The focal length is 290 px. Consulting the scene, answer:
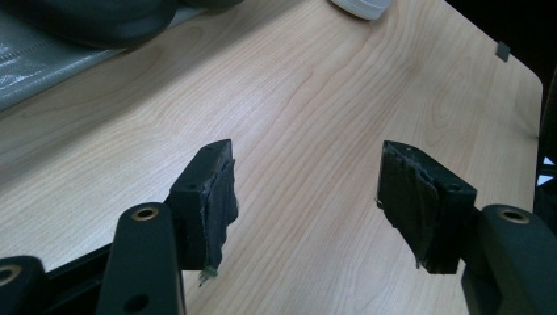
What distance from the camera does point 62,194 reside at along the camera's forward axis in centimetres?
15.1

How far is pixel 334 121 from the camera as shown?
0.802ft

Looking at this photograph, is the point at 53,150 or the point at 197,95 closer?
the point at 53,150

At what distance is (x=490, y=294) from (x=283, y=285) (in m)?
0.124

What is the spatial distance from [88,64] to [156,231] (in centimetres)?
17.4

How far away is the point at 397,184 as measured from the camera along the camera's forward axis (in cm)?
9.2

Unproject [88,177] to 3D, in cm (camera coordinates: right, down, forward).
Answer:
(-10.7, 1.1, 15.9)

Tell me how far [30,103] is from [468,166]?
355 mm

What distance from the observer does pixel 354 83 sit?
0.276 m

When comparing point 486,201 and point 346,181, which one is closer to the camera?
point 346,181

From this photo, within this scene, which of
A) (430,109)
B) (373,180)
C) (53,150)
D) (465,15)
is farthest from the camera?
(465,15)

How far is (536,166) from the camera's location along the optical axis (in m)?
0.333

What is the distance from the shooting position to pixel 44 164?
0.155m

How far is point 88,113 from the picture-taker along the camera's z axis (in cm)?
17.6

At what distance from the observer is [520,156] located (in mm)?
321

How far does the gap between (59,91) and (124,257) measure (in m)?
0.171

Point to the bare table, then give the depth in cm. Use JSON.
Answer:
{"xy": [314, 84], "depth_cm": 25.7}

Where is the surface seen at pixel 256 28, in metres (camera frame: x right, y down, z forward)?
(-0.020, -0.120, 0.264)
